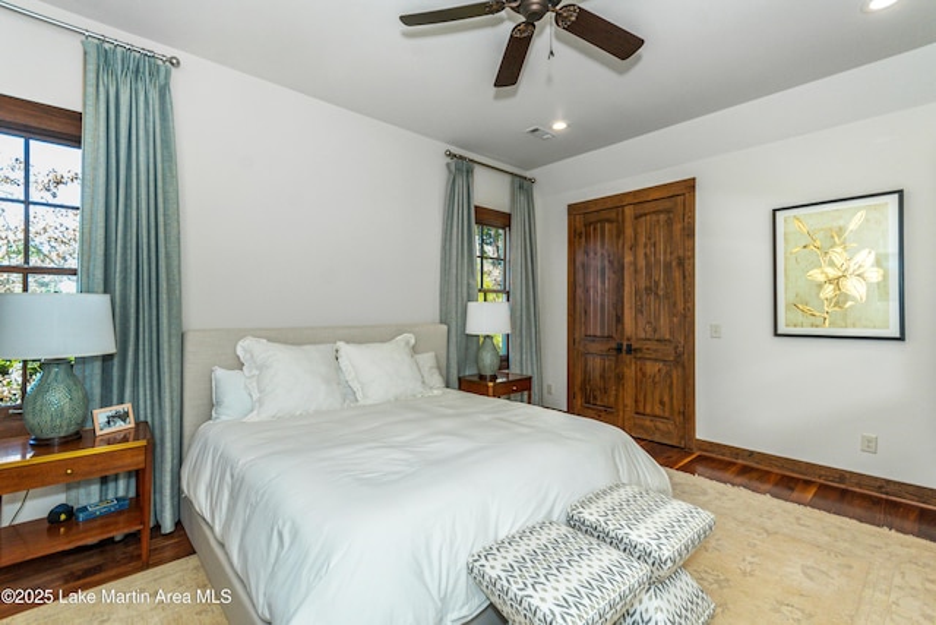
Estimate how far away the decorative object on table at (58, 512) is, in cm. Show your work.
Opposite edges: (46, 517), (74, 510)
Actual span ≈ 14.1 cm
Span in the image = √((74 - 46)² + (517 - 510)²) = 29 px
Focal length ≈ 420 px
Distance from the camera = focal length · actual span / span in the image = 420 · 14.1 / 29 = 204.2 cm
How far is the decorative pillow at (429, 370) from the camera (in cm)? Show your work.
Opposite edges: (424, 352), (436, 389)
Actual span ≈ 30.8 cm
Span in the image = √((436 - 424)² + (389 - 352)²) = 39 px
Distance from the camera = focal length · actual span / span in the image = 420 · 30.8 / 39 = 331.7 cm
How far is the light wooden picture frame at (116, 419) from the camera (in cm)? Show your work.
Opposite edges: (92, 424), (134, 415)
Actual span ≈ 21.7 cm
Span in the image = √((134 - 92)² + (424 - 415)²) = 43 px
Distance from the camera = focal length · actual span / span in the image = 420 · 21.7 / 43 = 212.0 cm
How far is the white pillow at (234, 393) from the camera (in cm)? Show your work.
Opposite edges: (232, 369), (232, 419)
Actual span ≈ 29.1 cm
Span in the image = 419 - 369 = 50 px
Distance from the camera = focal length · actual span / span in the image = 420 · 29.1 / 50 = 244.4 cm
